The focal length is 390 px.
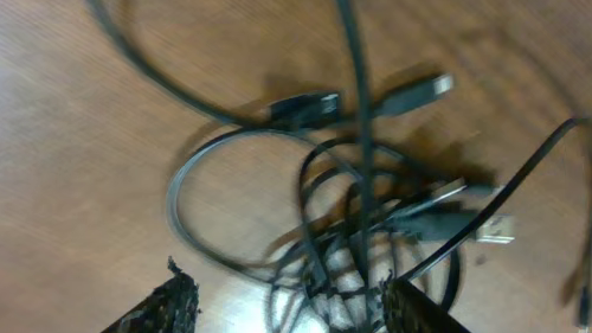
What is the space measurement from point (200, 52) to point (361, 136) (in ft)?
0.269

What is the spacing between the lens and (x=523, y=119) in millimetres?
189

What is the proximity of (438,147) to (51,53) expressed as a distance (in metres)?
0.179

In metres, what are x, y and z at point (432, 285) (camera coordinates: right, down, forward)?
(0.077, 0.067, 0.216)

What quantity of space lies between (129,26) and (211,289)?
0.436 feet

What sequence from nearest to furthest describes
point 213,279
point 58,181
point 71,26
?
point 71,26
point 58,181
point 213,279

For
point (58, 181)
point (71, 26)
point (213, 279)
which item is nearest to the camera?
point (71, 26)

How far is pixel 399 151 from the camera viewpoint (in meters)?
0.187

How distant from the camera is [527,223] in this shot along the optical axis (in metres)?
0.209

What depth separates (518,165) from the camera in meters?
0.197

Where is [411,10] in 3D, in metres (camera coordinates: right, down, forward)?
(0.051, -0.069, 0.167)

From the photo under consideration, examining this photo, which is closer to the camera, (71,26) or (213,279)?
(71,26)

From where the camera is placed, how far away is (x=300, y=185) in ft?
0.619

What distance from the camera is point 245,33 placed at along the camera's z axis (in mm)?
163

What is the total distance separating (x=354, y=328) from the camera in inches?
8.48

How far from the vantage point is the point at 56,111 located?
0.166m

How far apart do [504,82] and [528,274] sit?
116 millimetres

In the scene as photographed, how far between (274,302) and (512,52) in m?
0.174

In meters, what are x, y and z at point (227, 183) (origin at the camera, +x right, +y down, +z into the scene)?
(-0.033, 0.008, 0.185)

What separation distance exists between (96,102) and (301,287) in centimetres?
13.5

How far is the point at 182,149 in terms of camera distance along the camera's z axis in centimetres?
17.7

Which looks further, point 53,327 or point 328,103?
point 53,327
